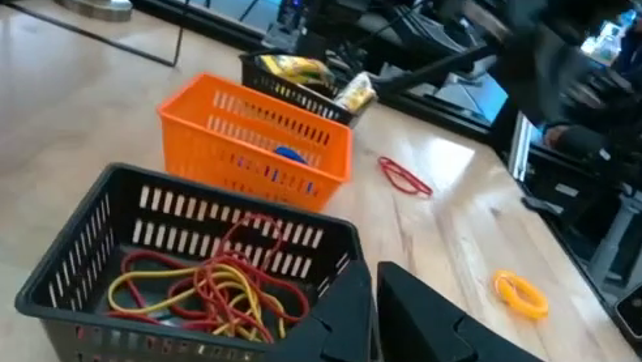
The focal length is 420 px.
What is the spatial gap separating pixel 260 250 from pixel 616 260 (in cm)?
151.5

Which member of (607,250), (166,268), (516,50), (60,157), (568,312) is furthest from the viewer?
(607,250)

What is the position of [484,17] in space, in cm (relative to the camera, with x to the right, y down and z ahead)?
(13.9, -13.8, 35.9)

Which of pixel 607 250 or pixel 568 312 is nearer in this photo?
pixel 568 312

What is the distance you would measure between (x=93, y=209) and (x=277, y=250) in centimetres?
11.4

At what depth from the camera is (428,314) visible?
2.87 inches

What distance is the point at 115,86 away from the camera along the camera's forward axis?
18.14 inches

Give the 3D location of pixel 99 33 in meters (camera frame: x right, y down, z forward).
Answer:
(-0.288, -0.191, 0.563)

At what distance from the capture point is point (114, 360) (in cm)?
19.4

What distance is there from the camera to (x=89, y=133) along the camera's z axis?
1.214 feet

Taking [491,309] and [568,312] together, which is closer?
[491,309]

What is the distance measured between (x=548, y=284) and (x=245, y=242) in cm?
33.7

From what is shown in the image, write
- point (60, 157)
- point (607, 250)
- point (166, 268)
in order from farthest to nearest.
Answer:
1. point (607, 250)
2. point (60, 157)
3. point (166, 268)

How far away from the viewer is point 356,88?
0.540m

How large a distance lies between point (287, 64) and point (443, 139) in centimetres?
33.3

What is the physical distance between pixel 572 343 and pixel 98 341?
37.5 cm

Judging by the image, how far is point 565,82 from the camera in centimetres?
37.5

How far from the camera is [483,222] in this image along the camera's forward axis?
19.87 inches

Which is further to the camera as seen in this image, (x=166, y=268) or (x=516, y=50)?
(x=516, y=50)

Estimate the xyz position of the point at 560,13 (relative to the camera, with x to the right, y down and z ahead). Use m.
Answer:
(0.208, -0.145, 0.366)

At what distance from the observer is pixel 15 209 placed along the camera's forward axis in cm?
27.3

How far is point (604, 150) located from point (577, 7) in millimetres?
608

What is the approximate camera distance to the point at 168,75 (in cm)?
53.4
